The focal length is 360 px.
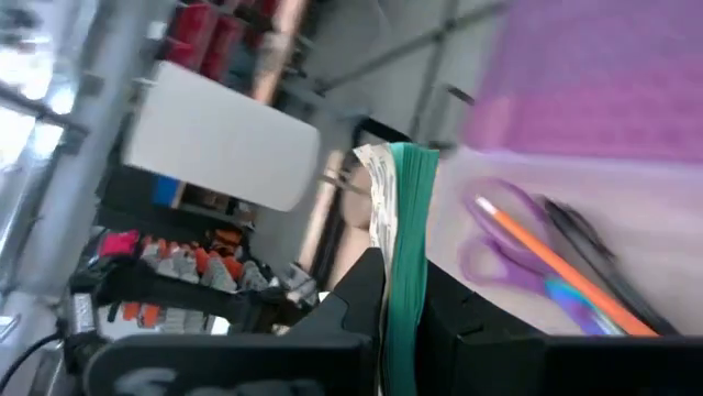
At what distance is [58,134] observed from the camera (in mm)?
4074

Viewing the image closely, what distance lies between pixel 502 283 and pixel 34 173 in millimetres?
5526

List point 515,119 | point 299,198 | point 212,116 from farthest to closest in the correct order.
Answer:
point 299,198, point 212,116, point 515,119

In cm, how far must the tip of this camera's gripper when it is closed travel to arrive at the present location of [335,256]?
65.2

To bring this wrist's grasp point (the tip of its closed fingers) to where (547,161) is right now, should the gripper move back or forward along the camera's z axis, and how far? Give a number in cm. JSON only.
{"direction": "forward", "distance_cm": 9.7}

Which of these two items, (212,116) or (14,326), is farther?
(14,326)

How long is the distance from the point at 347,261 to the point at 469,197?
0.467 meters

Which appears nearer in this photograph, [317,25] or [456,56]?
[456,56]

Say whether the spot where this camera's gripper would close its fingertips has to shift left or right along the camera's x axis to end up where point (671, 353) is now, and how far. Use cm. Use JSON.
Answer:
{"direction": "right", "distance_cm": 2.1}

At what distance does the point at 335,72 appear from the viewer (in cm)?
359.1

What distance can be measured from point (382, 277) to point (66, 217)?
5.624 metres

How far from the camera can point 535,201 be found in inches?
9.09

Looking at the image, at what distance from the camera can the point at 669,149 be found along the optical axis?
17.9 centimetres

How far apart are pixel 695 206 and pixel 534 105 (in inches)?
5.07

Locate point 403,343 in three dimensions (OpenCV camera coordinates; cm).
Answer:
(1.0, 2.9, 7.3)

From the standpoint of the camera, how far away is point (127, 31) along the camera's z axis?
4.140 meters

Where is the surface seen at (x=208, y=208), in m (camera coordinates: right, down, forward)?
(-1.730, 0.098, 4.234)

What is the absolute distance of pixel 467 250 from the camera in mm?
263

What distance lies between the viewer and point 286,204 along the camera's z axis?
22.69 inches

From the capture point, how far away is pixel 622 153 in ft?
0.655

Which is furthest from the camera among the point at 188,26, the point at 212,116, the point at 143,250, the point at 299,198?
the point at 188,26

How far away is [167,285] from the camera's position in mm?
651

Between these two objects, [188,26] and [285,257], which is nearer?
[285,257]

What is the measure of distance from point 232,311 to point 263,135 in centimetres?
35.8

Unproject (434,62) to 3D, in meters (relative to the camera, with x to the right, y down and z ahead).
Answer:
(0.500, -0.845, 2.166)

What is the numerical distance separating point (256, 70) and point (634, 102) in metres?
3.187

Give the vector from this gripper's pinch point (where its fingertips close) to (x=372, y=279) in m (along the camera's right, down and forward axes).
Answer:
(-0.006, 0.000, -0.028)
